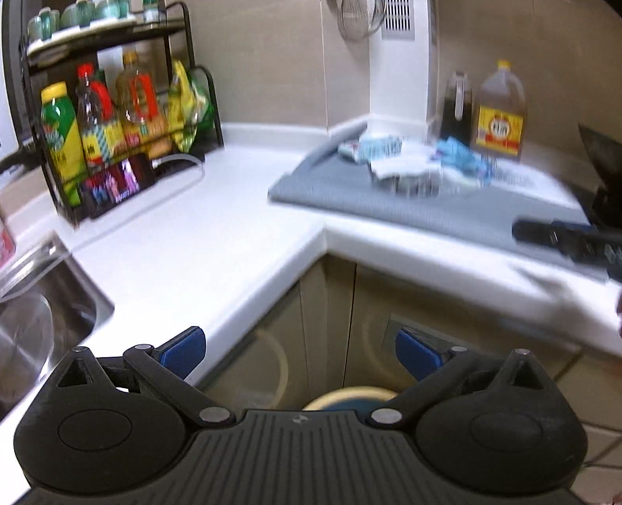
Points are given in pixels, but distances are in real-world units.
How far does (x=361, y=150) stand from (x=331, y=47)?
0.702 feet

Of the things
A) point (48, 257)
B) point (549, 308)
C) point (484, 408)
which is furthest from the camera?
point (48, 257)

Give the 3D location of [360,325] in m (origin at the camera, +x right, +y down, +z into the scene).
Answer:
(0.081, 0.118, 0.469)

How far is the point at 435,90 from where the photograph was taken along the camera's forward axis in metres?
0.647

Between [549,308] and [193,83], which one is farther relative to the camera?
[193,83]

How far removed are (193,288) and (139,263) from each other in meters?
0.106

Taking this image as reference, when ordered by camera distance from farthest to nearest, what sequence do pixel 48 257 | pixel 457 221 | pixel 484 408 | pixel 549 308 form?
pixel 48 257, pixel 457 221, pixel 549 308, pixel 484 408

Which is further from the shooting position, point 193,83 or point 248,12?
point 193,83

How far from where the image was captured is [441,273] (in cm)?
30.9

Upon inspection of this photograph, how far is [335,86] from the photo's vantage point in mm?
518

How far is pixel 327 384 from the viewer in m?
0.640

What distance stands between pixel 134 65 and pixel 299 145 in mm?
403

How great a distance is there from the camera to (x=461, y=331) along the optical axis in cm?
35.9

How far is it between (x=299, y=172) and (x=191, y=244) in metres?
0.212

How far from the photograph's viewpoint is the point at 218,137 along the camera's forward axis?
2.156 ft

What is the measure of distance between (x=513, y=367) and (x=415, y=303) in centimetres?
32.3

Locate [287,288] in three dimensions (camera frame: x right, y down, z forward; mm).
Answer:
(-26, 40, 330)

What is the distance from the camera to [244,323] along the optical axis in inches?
10.96

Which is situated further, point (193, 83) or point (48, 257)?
point (193, 83)

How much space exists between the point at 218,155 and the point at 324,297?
0.415 meters

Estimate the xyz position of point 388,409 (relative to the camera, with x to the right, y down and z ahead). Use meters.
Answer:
(0.019, 0.037, 0.062)

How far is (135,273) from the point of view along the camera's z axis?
309 mm

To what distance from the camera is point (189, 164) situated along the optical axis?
58.6 centimetres
